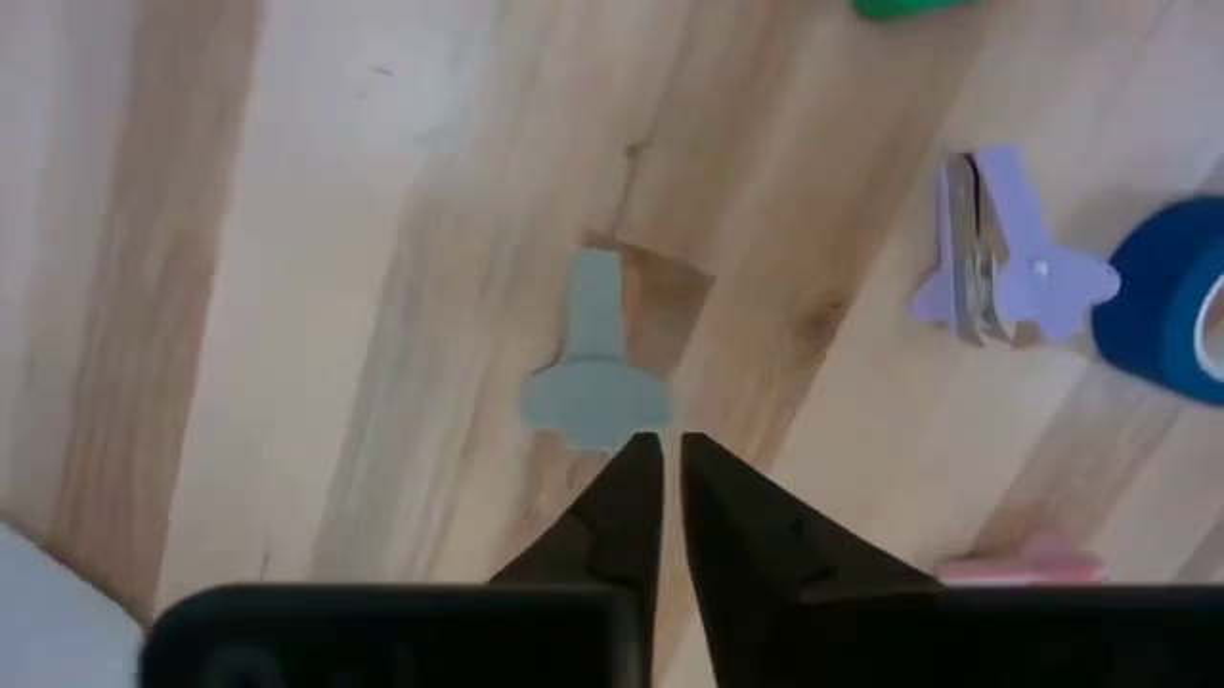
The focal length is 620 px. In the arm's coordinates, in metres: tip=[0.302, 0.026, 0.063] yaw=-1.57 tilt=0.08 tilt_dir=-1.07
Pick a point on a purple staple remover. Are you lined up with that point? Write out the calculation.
Purple staple remover: at (1008, 278)
Spot straight below the gripper: (644, 370)
Offset right in the image ≈ 0.091 m
Offset up in the image ≈ 0.022 m
Image right, in the arm's axes = (cos(yaw), sin(yaw)) = (cos(-1.57), sin(-1.57)) = (0.001, -1.000)
Image up, in the arm's axes = (-sin(yaw), cos(yaw)) = (1.000, 0.001)
Move = offset right × image right + offset up × image up = 0.091 × (0.001, -1.000) + 0.022 × (1.000, 0.001) = (0.022, -0.091) m
New position = tip + move = (0.302, 0.026) + (0.022, -0.091) = (0.324, -0.065) m
Length of the move = √(0.022² + (-0.091)²) = 0.094 m
Lined up (within 0.02 m)? 0.094 ≥ 0.02, so no
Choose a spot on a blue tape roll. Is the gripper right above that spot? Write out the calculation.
Blue tape roll: at (1167, 260)
Spot straight below the gripper: (644, 370)
Offset right in the image ≈ 0.153 m
Offset up in the image ≈ 0.022 m
Image right, in the arm's axes = (cos(yaw), sin(yaw)) = (cos(-1.57), sin(-1.57)) = (0.001, -1.000)
Image up, in the arm's axes = (-sin(yaw), cos(yaw)) = (1.000, 0.001)
Move = offset right × image right + offset up × image up = 0.153 × (0.001, -1.000) + 0.022 × (1.000, 0.001) = (0.022, -0.153) m
New position = tip + move = (0.302, 0.026) + (0.022, -0.153) = (0.324, -0.127) m
Length of the move = √(0.022² + (-0.153)²) = 0.155 m
Lined up (within 0.02 m)? 0.155 ≥ 0.02, so no
